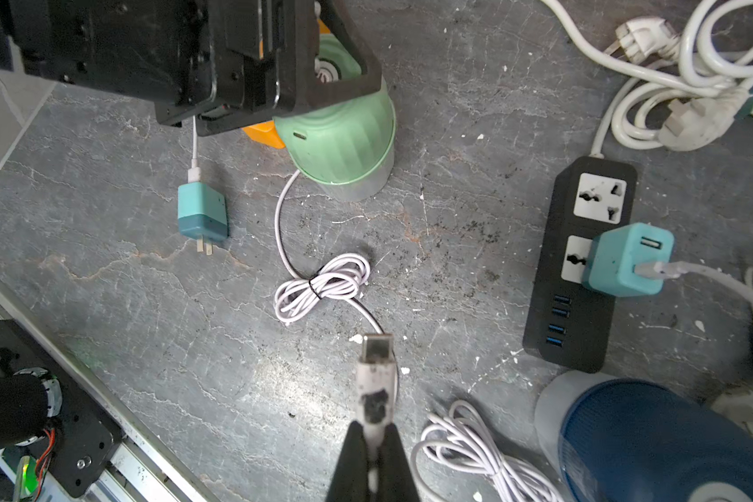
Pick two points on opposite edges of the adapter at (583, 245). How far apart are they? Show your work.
Actual span ≈ 15.5 cm
Edge pixels: (560, 364), (601, 159)
Apparent span = sqrt((601 - 560)^2 + (364 - 159)^2) = 209 px
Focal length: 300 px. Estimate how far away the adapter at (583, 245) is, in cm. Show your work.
Depth = focal length * actual span / apparent span = 300 * 15.5 / 209 = 22.2 cm
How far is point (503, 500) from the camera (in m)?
0.244
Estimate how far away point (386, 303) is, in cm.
27.7
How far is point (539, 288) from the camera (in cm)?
24.9
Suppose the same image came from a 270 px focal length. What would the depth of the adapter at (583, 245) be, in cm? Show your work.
Depth = focal length * actual span / apparent span = 270 * 15.5 / 209 = 20.0 cm
